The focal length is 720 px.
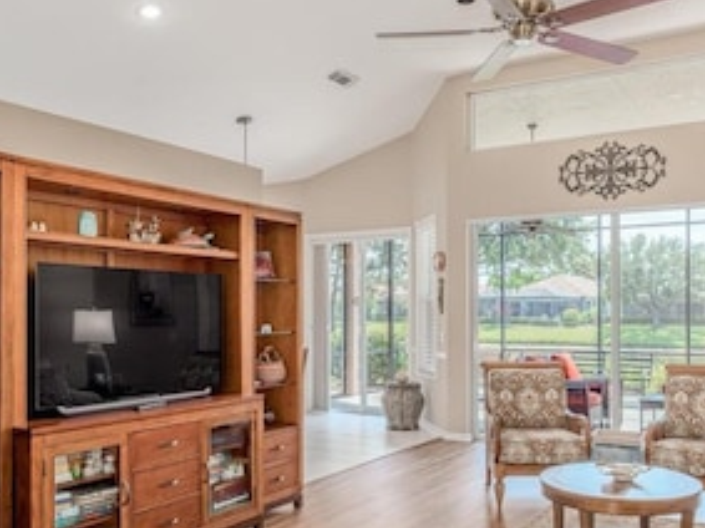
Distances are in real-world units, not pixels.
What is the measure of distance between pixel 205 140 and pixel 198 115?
459 mm

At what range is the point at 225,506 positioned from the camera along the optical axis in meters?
4.21

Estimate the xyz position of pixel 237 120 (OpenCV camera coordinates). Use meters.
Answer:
(-1.02, -1.27, 6.73)

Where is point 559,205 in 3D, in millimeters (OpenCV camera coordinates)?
(2006, -542, 6903)

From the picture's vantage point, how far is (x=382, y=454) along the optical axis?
22.2 feet

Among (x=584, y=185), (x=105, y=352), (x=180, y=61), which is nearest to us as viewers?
(x=105, y=352)

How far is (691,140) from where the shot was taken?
20.7 ft

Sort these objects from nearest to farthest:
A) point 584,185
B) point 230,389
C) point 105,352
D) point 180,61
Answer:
point 105,352 → point 230,389 → point 180,61 → point 584,185

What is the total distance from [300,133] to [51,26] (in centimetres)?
320

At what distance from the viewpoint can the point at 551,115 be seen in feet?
23.2

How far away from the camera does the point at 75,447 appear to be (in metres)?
3.37

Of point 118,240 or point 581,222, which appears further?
point 581,222

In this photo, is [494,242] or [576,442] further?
[494,242]

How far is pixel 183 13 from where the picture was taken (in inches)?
196

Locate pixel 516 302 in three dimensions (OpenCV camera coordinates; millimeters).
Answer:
(1762, 431, 7546)

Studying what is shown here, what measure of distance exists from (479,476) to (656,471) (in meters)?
2.29

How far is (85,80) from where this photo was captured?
17.4 ft

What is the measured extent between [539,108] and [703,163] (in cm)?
166

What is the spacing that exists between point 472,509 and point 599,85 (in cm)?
417

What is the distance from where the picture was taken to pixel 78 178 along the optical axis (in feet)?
12.0

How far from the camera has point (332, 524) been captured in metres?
4.55

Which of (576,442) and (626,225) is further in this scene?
(626,225)

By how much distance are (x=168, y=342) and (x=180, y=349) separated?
0.37ft
